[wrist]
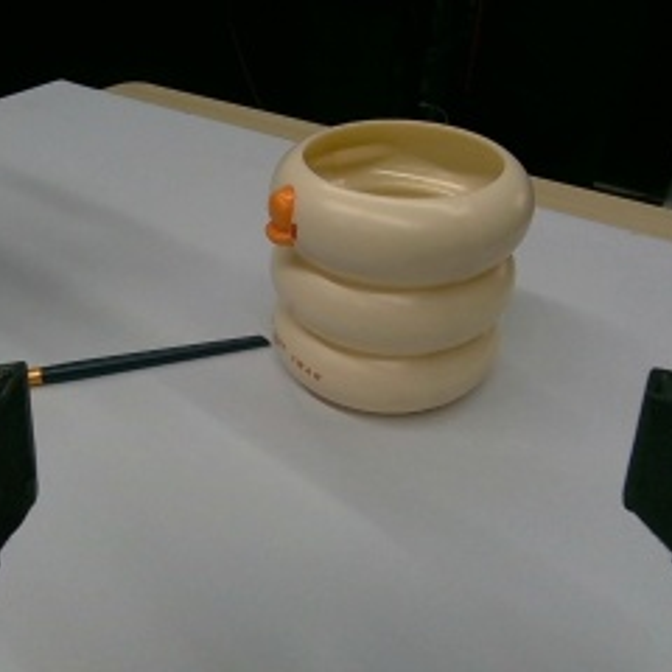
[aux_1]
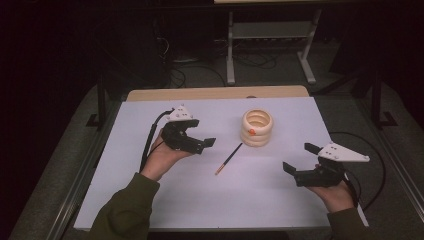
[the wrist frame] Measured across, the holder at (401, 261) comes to 9.4cm.
